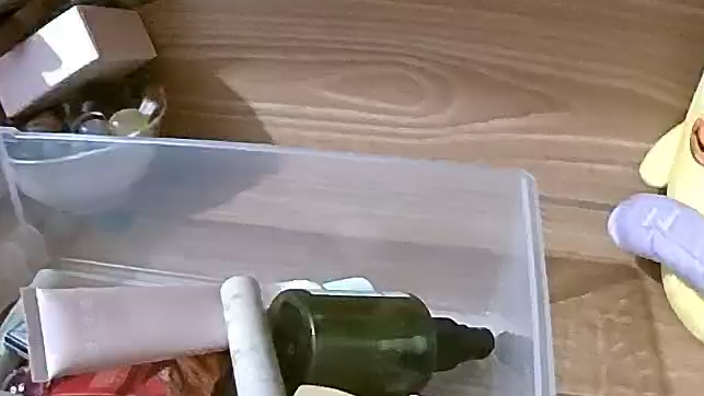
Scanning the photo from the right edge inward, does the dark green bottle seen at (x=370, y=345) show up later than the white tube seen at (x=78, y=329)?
no

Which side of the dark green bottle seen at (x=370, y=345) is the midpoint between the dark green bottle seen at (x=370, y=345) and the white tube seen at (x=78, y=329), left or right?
left

